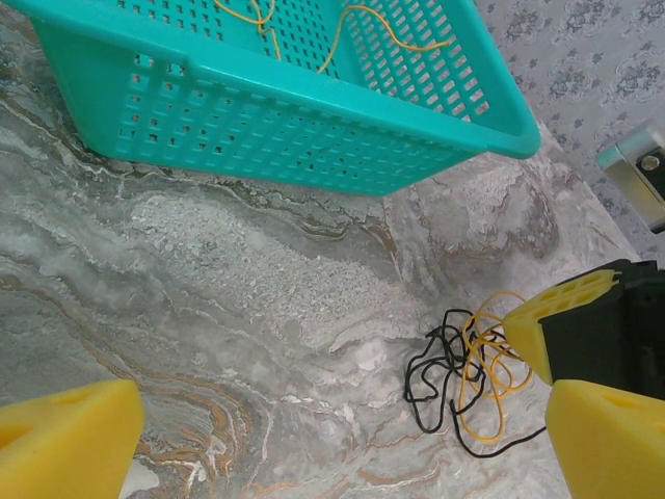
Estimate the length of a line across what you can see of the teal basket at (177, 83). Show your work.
Physical span ~ 23.9 cm
Edges: (64, 97), (523, 97)
Span in pixels = 523 - 64 = 459 px
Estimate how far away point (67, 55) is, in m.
0.136
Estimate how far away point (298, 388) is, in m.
0.203
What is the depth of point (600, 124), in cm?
57.1
